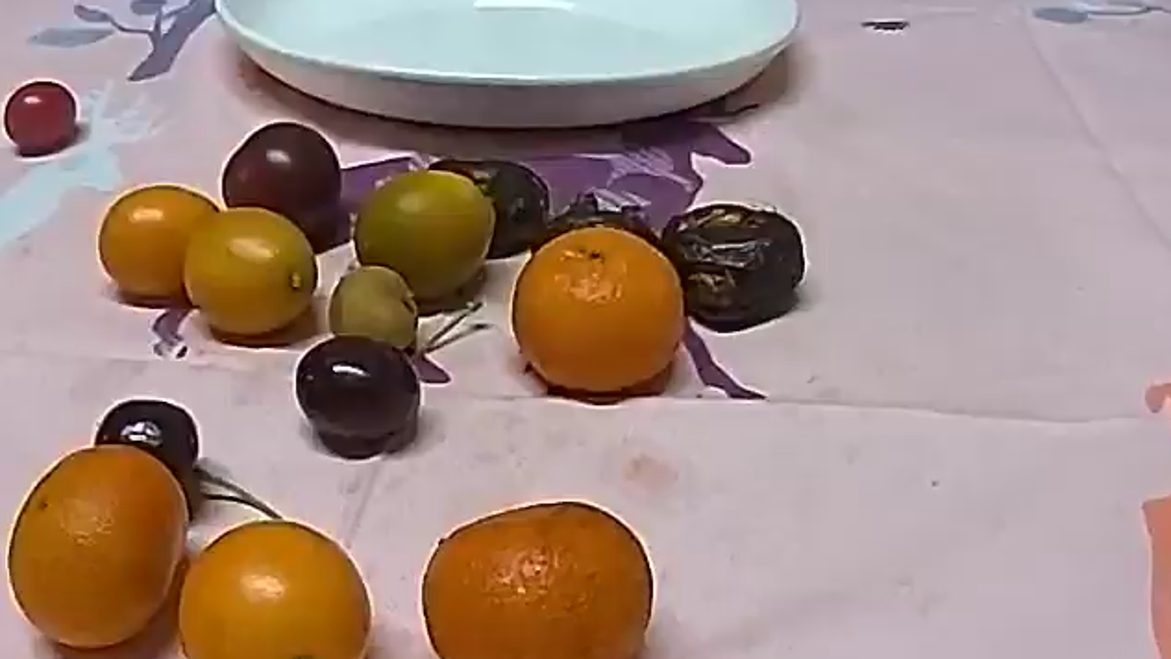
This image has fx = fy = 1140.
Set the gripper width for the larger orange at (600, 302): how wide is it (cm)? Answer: 4.4 centimetres or so.
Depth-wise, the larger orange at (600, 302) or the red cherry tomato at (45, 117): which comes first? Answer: The larger orange is nearer.
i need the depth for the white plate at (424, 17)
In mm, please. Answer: Roughly 524 millimetres.
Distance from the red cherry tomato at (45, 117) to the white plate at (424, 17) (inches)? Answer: They're about 7.6 inches apart.
